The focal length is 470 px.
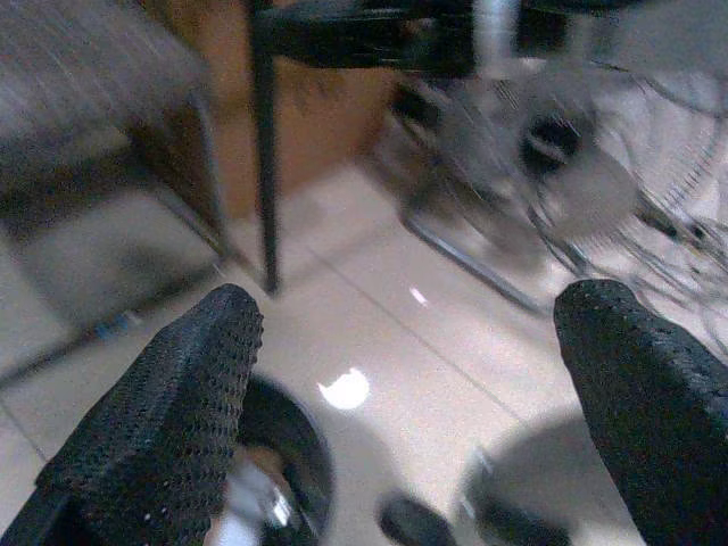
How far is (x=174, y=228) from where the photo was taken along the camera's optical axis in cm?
93.0

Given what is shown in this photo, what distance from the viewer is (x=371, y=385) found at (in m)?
0.814

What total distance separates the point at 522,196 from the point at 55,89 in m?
0.736

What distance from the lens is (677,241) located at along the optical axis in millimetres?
1159

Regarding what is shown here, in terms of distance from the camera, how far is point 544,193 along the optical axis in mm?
860

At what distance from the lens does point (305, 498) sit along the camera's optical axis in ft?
2.037

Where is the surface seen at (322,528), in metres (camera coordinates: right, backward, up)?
(-0.044, -0.457, -0.253)

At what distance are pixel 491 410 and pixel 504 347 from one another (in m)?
0.135

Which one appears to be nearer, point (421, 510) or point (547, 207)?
point (421, 510)

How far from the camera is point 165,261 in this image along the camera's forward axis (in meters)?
0.885

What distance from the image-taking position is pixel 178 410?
6.4 centimetres

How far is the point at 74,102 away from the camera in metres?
0.499

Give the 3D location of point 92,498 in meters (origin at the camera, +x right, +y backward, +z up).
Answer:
(-0.031, -0.052, -0.026)

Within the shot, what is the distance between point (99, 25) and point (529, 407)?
0.872 meters

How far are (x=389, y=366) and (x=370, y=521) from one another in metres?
0.254

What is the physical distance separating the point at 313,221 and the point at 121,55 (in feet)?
1.700

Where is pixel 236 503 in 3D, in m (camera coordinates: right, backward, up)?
(-0.178, -0.627, -0.312)

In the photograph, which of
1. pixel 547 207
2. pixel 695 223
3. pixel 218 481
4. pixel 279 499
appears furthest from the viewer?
pixel 695 223

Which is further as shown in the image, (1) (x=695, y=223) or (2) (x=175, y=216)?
(1) (x=695, y=223)

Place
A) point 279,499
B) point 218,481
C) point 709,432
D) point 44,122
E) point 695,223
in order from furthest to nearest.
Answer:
1. point 695,223
2. point 279,499
3. point 44,122
4. point 218,481
5. point 709,432

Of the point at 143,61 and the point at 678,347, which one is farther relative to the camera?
the point at 143,61

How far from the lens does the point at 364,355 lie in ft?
2.767
